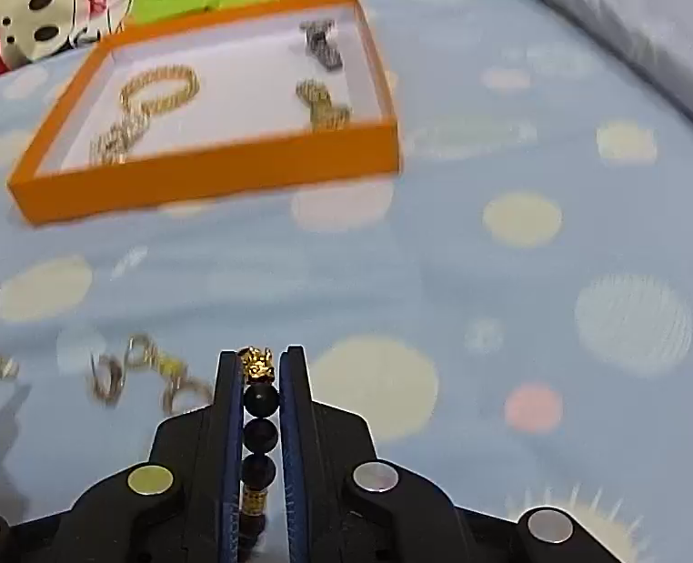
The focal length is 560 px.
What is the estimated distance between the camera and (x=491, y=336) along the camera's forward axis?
7.96 inches

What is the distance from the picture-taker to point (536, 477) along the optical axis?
165 mm

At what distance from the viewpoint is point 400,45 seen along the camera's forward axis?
1.219ft

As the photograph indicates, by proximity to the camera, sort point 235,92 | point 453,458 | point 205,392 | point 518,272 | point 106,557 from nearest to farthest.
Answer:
1. point 106,557
2. point 453,458
3. point 205,392
4. point 518,272
5. point 235,92

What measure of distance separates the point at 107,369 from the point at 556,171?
0.223 meters

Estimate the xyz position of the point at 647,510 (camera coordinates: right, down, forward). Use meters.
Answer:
(0.097, 0.073, 0.150)

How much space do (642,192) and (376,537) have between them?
22.9 cm

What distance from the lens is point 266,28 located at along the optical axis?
1.330ft

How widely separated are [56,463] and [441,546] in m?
0.169

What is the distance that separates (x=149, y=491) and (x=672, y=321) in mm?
196

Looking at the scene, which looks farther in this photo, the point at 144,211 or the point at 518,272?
the point at 144,211

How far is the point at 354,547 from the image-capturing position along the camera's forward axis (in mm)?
74

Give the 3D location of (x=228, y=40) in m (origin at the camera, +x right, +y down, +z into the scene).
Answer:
(-0.090, -0.190, 0.408)

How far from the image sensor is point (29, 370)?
21.4cm

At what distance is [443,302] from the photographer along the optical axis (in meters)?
0.216

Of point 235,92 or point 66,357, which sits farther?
point 235,92

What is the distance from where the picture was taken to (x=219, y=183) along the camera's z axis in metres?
0.268

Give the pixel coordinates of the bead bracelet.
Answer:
(260, 439)
